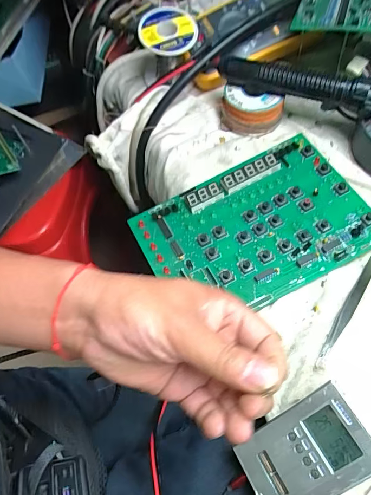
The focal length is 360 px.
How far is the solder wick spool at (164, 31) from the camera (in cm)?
40.7
